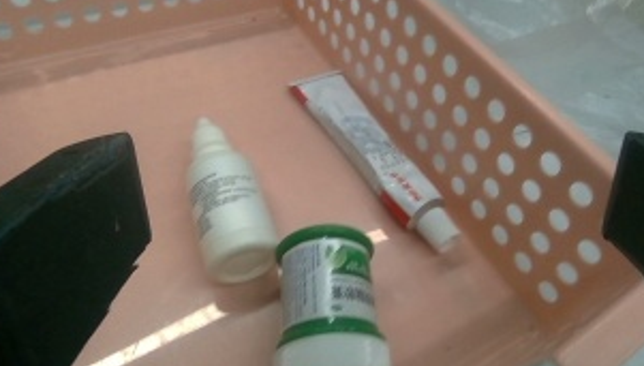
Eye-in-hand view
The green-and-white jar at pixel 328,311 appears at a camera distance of 15.7 cm.
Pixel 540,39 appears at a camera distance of 32.4 cm.
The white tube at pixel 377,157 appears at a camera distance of 22.7 cm.
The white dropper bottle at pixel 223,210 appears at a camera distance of 18.7 cm.
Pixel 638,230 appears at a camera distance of 7.4 cm.
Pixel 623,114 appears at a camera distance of 28.2 cm.
